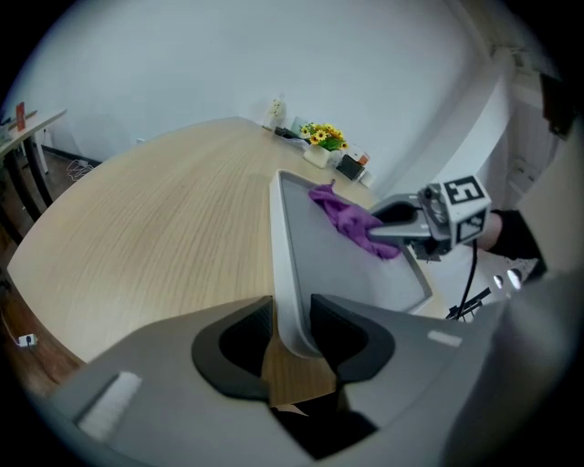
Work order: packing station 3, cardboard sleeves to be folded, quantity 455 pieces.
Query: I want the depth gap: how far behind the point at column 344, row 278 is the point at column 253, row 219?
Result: ~2.3 centimetres
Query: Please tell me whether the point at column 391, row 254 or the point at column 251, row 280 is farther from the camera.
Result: the point at column 391, row 254
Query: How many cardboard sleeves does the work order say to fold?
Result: 455 pieces
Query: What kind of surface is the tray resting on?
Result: It is resting on a light wood-coloured table.
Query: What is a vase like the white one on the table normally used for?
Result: It is normally used for holding flowers.
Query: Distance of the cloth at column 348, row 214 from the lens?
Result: ~20.5 centimetres
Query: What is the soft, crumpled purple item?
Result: A piece of cloth
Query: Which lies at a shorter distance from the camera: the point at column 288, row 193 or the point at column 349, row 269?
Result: the point at column 349, row 269
